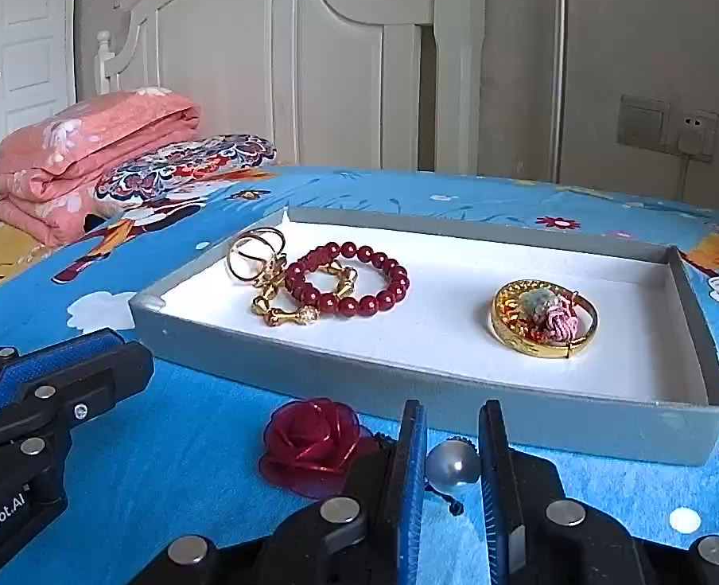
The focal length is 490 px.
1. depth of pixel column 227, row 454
19.5 cm.
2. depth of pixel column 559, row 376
21.9 cm.
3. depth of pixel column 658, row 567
5.6 cm.
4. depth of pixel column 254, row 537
15.6 cm.
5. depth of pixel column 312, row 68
102.3 cm.
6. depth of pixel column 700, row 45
59.0 cm.
